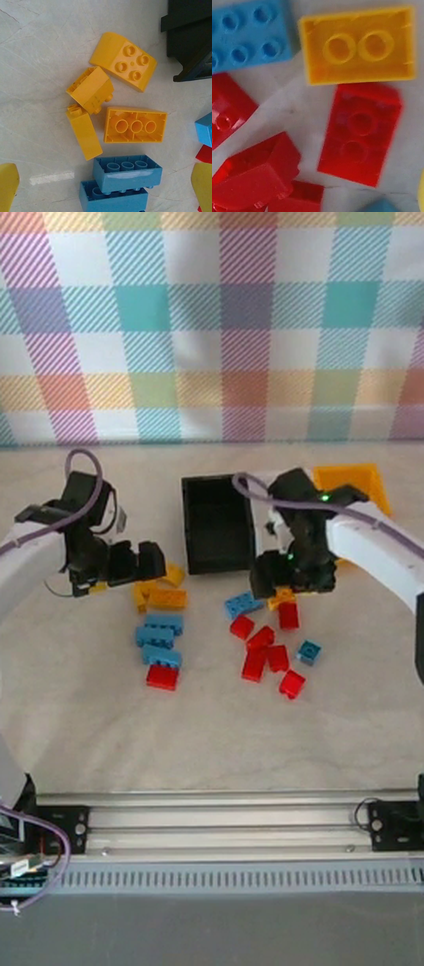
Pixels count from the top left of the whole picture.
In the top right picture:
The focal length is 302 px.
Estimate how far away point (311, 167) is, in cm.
18.2
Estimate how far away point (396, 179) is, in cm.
17.3
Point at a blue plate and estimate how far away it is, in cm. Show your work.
Position in the image: (230, 34)
Edges: (224, 6), (238, 68)
Size in the image = sqrt((238 - 224)^2 + (68 - 6)^2) = 64 px
Actual size: about 3.0 cm
Distance from the camera = focal length * actual size / size in the image = 302 * 3.0 / 64 = 14.2 cm
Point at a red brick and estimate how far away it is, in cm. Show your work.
Position in the image: (359, 132)
Edges: (328, 122), (392, 139)
Size in the image = sqrt((392 - 328)^2 + (139 - 122)^2) = 66 px
Actual size: about 3.1 cm
Distance from the camera = focal length * actual size / size in the image = 302 * 3.1 / 66 = 14.2 cm
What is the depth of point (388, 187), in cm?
17.6
